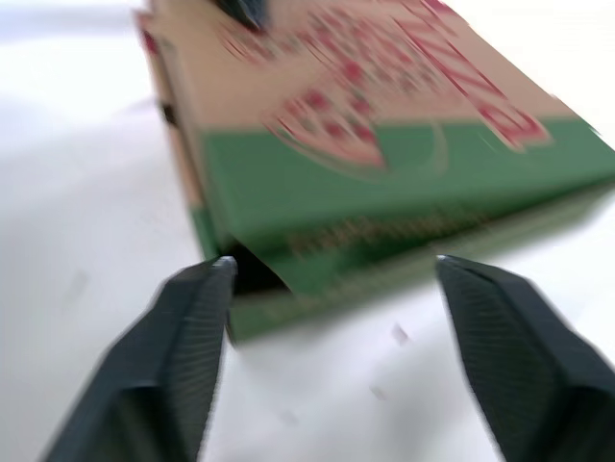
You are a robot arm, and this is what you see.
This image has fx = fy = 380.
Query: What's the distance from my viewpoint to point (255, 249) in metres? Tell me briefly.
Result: It's about 0.112m away.
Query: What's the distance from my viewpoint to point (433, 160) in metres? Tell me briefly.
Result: It's about 0.152m away.
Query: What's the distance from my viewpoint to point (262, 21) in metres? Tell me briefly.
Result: It's about 0.177m away.
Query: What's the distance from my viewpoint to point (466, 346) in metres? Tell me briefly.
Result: It's about 0.088m away.
